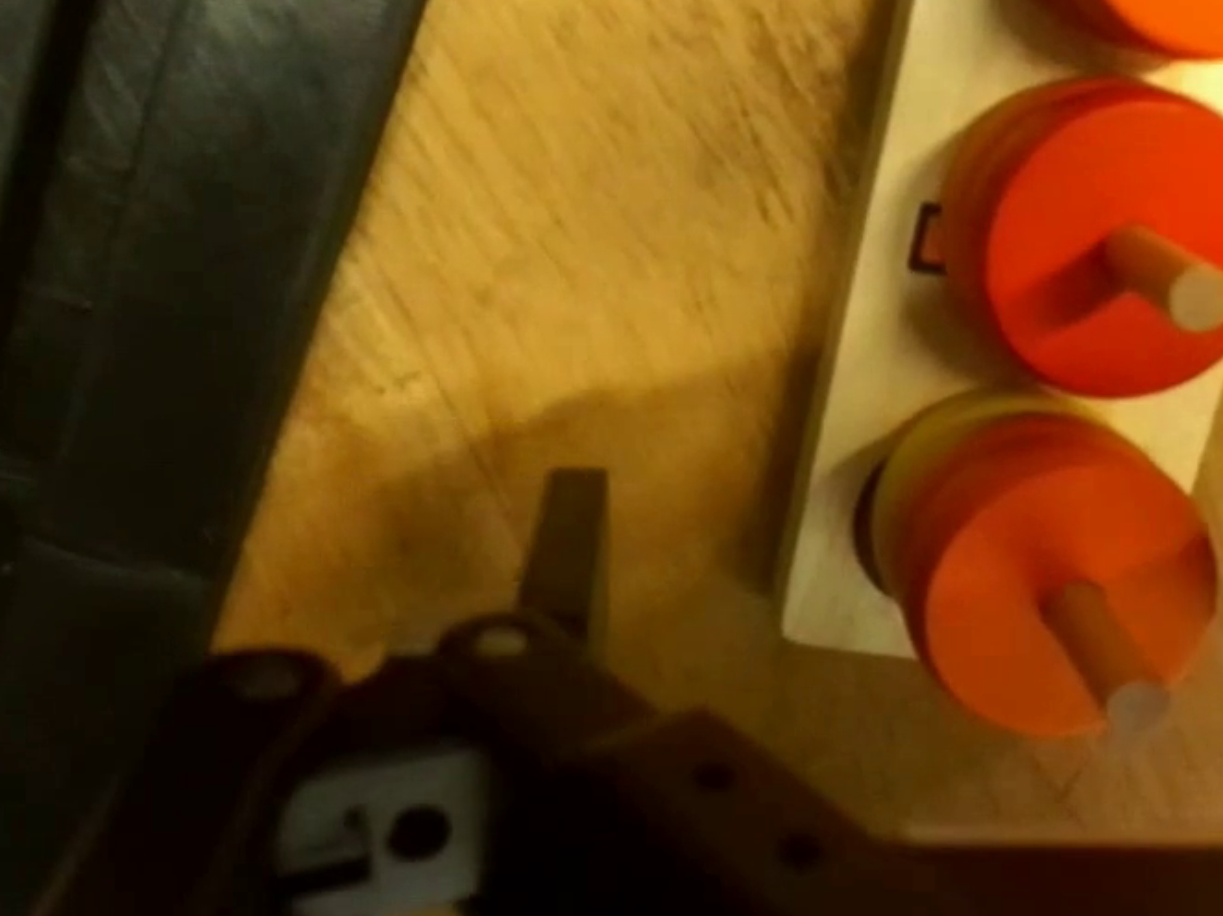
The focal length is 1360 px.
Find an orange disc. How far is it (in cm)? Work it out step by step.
Pixel: (1098, 157)
Endpoints: (1112, 78), (1112, 396)
Apparent span = 396 - 78 = 318 px
Actual span ≈ 3.6 cm
Distance = focal length · actual span / apparent span = 1360 · 3.6 / 318 = 15.4 cm
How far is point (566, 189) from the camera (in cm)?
18.1
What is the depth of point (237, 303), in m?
0.166
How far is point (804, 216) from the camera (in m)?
0.183
